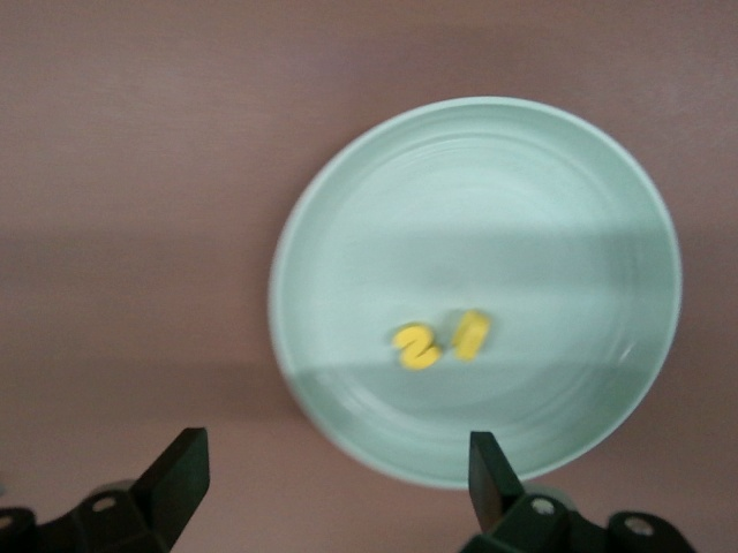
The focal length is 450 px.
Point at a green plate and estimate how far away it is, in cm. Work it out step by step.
Location: (519, 196)
Edge pixels: (270, 321), (681, 262)
Size in the image = √((681 - 270)² + (321 - 262)²) = 415 px
True size ≈ 20.0 cm
Depth = focal length × true size / size in the image = 450 × 20.0 / 415 = 21.7 cm
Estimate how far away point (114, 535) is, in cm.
9.5
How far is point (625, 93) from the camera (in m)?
0.218
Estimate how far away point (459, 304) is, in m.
0.239
